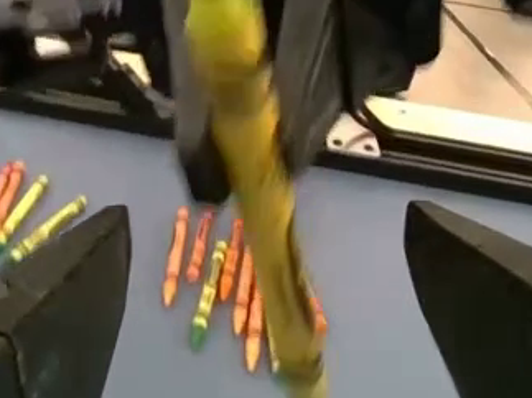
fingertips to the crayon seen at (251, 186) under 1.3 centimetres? no
